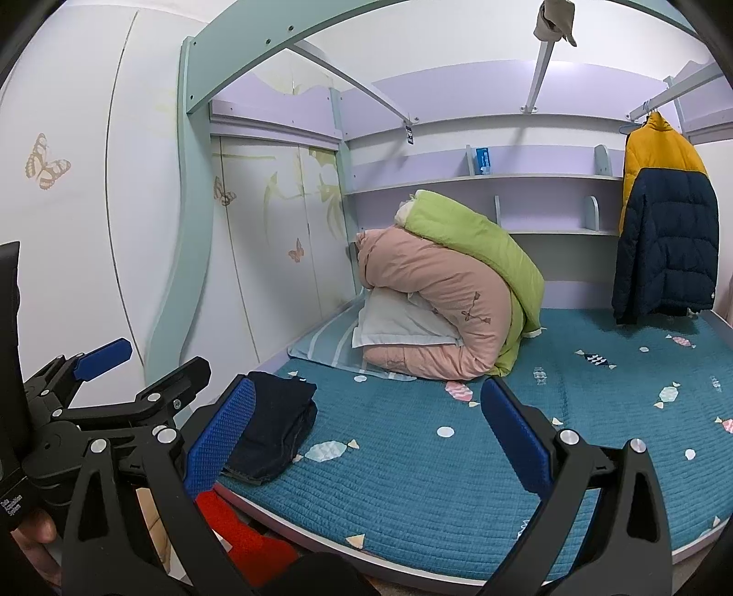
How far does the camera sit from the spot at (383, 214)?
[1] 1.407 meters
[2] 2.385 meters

1

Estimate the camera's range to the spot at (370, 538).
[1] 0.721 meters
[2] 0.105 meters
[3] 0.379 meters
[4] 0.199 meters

3

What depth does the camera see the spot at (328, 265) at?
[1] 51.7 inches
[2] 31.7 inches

1

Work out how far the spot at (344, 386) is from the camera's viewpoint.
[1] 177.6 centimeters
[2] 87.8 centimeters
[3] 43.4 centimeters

2

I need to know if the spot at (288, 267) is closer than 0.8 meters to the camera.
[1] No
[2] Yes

1

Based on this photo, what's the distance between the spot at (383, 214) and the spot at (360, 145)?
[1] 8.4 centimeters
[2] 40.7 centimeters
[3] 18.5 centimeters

2

